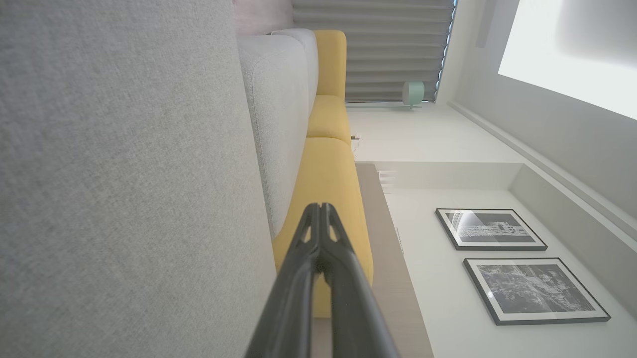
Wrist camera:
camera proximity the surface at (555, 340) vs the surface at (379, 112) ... The surface at (555, 340).
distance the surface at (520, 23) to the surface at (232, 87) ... 3.26 metres.
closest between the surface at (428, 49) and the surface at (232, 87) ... The surface at (232, 87).
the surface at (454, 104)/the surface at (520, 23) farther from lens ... The surface at (454, 104).
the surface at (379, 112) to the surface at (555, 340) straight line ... 2.75 metres.
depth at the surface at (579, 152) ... 1.78 metres.
